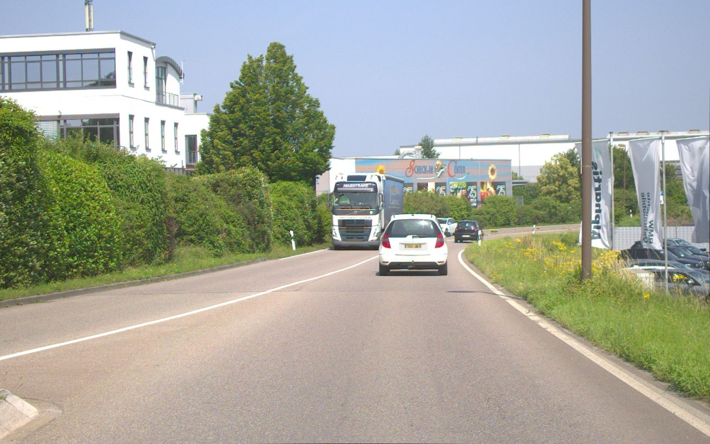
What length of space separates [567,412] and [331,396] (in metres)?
1.95

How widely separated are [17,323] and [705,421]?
12.1 m

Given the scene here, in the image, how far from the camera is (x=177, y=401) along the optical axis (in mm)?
9882

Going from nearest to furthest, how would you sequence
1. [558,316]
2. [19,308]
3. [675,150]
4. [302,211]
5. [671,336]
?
[671,336] → [558,316] → [19,308] → [675,150] → [302,211]

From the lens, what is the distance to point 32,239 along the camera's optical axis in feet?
82.9

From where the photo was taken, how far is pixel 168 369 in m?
11.9

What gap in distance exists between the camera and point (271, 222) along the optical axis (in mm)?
50414

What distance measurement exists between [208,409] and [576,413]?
2.77m

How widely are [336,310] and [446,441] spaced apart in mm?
11749

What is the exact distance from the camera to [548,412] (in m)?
9.56

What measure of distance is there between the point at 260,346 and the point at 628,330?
13.3ft

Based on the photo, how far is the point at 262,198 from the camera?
50.3 m

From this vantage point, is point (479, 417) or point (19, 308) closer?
point (479, 417)

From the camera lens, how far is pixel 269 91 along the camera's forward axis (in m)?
67.6

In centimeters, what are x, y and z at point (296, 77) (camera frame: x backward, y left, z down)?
(-6896, 308, -756)

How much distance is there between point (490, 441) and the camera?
27.3 ft

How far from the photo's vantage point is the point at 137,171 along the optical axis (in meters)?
35.1

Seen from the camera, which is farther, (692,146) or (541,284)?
(692,146)

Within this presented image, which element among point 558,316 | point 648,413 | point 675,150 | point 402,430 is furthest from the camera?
point 675,150

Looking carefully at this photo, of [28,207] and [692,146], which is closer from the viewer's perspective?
[28,207]

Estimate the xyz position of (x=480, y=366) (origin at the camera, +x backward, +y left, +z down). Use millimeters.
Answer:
(-12299, -1245, 1439)

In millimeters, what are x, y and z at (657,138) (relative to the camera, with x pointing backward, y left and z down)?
(-41363, -9942, -2555)

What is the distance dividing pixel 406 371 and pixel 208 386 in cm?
212
